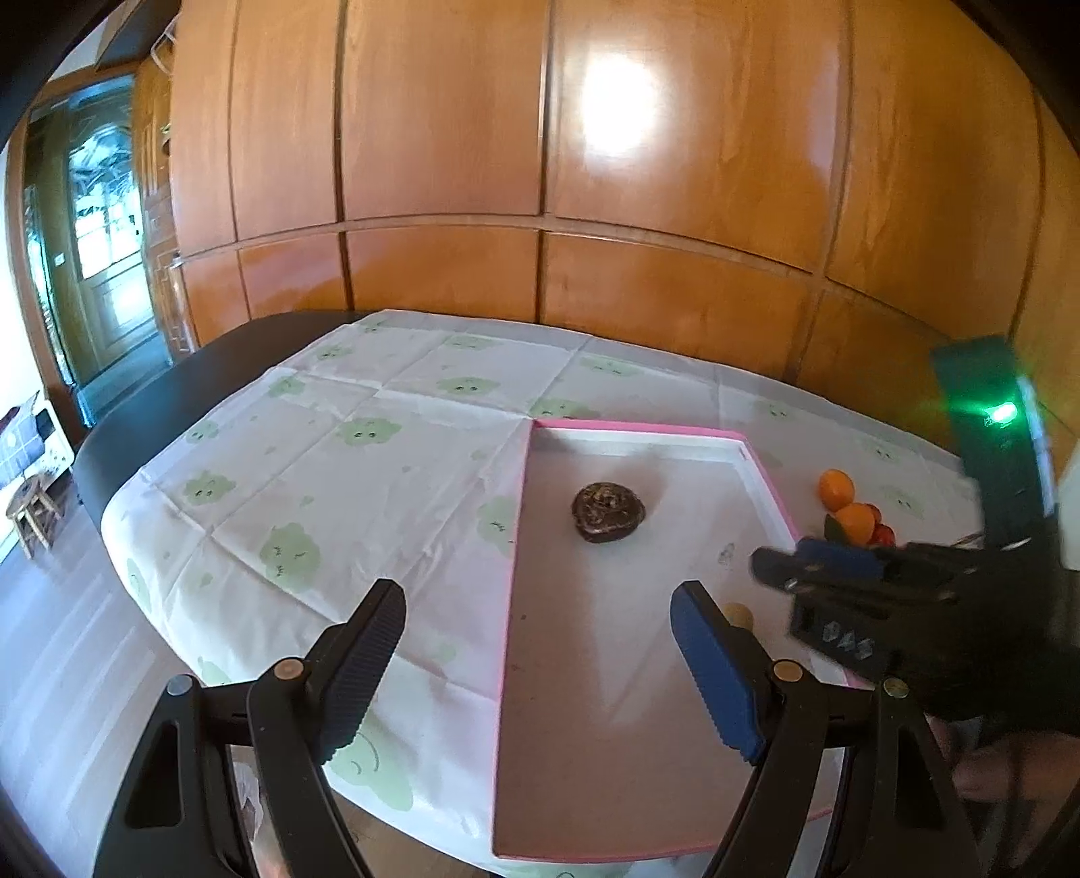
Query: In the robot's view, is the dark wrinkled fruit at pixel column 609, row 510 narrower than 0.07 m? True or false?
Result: true
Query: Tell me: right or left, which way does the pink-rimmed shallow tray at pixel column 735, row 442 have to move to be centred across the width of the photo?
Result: left
